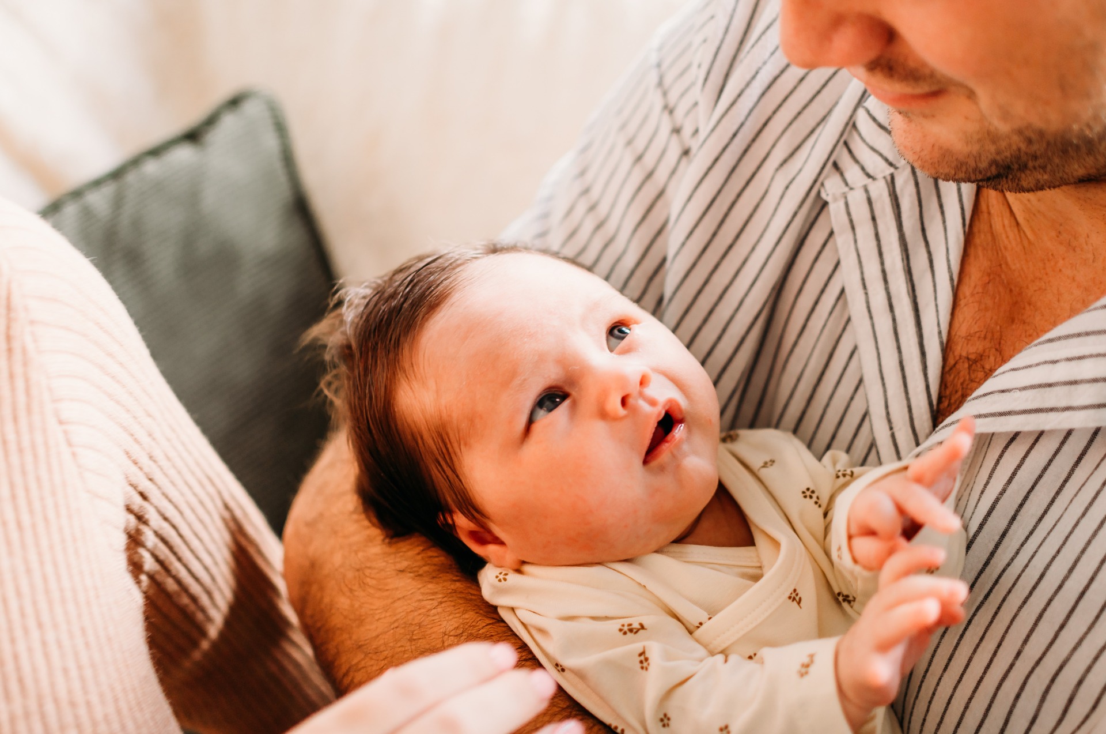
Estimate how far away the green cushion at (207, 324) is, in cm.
84.0
